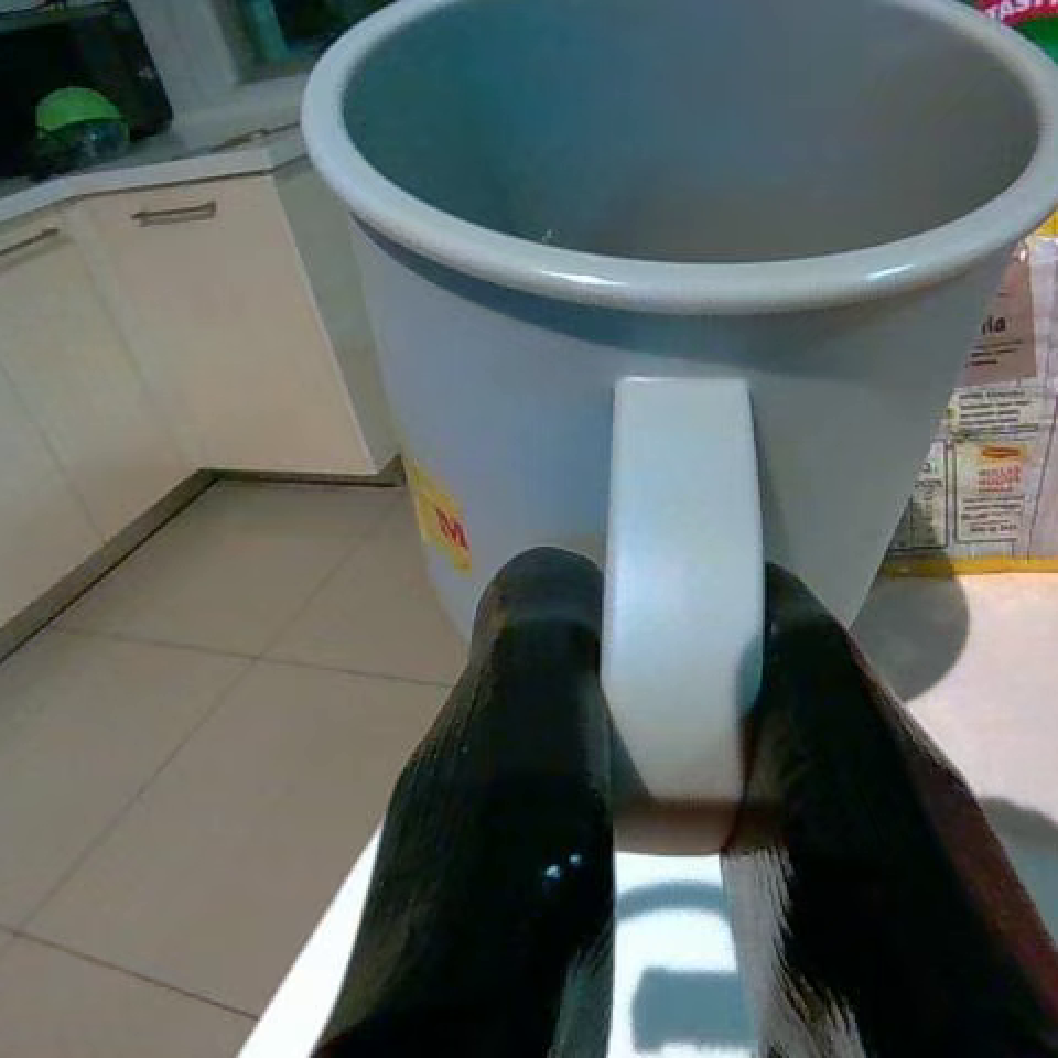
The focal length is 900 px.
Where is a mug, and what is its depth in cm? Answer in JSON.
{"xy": [706, 369], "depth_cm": 8.5}
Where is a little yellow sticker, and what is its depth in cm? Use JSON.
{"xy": [437, 508], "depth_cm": 12.4}
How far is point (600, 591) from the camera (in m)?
0.084
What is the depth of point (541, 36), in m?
0.133
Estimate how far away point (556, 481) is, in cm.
10.1
